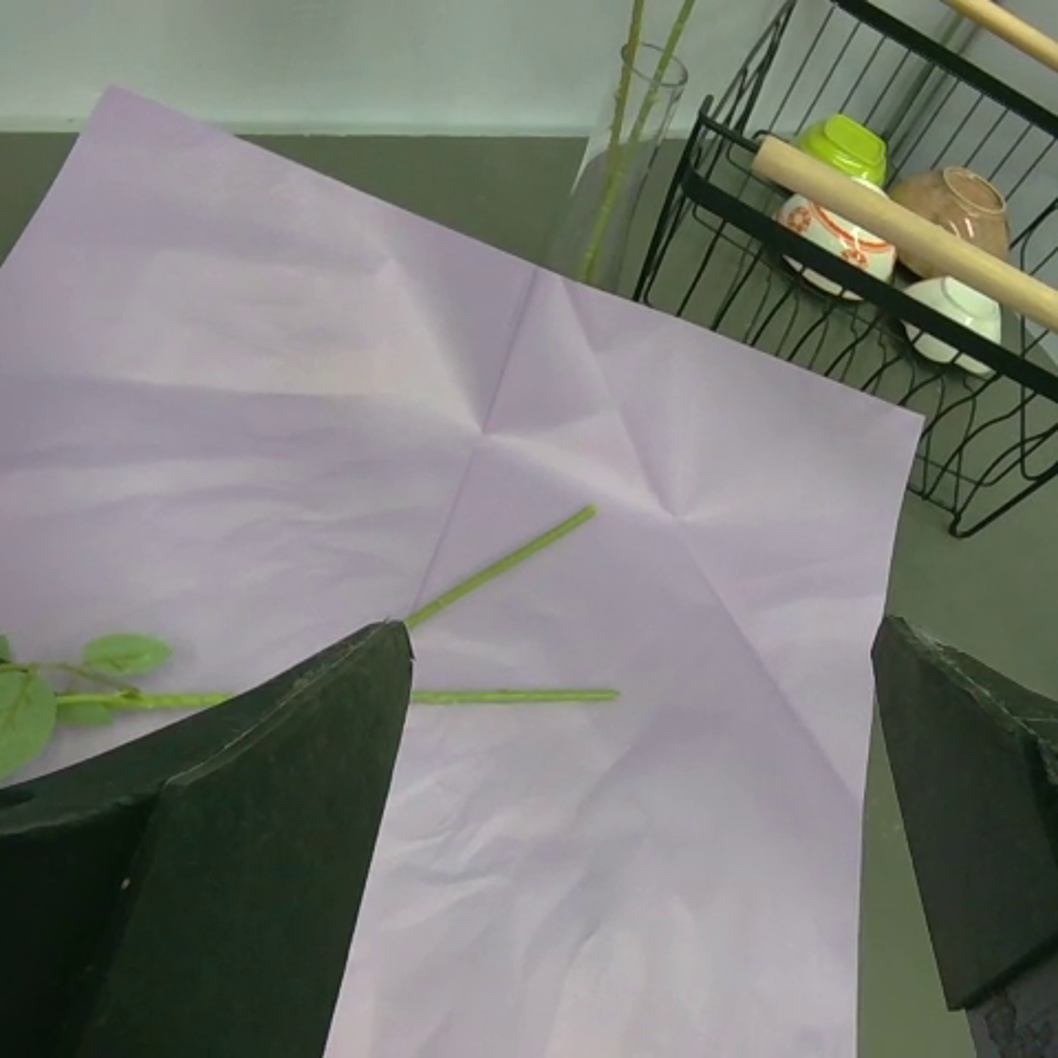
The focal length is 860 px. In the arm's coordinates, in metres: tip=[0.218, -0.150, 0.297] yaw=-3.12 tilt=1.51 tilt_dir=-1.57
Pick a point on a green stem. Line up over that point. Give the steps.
Green stem: pixel (585, 516)
Going straight down, the gripper lands at: (422, 945)
Error right in the picture ≈ 0.060 m
Error up in the picture ≈ 0.240 m
Picture right, in the arm's axes = (cos(yaw), sin(yaw)) = (cos(-3.12), sin(-3.12)) = (-1.000, -0.022)
Picture up, in the arm's axes = (-sin(yaw), cos(yaw)) = (0.022, -1.000)
Move = error right * picture right + error up * picture up = 0.060 * (-1.000, -0.022) + 0.240 * (0.022, -1.000) = (-0.055, -0.241) m
Target = tip + move = (0.218, -0.150) + (-0.055, -0.241) = (0.163, -0.391) m
Distance to move = sqrt((-0.055)^2 + (-0.241)^2) = 0.247 m
Lined up already (within 0.02 m)? 0.247 >= 0.02, so no
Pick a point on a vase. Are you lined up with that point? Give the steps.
Vase: pixel (589, 241)
Going straight down, the gripper lands at: (422, 945)
Error right in the picture ≈ 0.025 m
Error up in the picture ≈ 0.343 m
Picture right, in the arm's axes = (cos(yaw), sin(yaw)) = (cos(-3.12), sin(-3.12)) = (-1.000, -0.022)
Picture up, in the arm's axes = (-sin(yaw), cos(yaw)) = (0.022, -1.000)
Move = error right * picture right + error up * picture up = 0.025 * (-1.000, -0.022) + 0.343 * (0.022, -1.000) = (-0.017, -0.344) m
Target = tip + move = (0.218, -0.150) + (-0.017, -0.344) = (0.201, -0.494) m
Distance to move = sqrt((-0.017)^2 + (-0.344)^2) = 0.344 m
Lined up (within 0.02 m)? 0.344 >= 0.02, so no
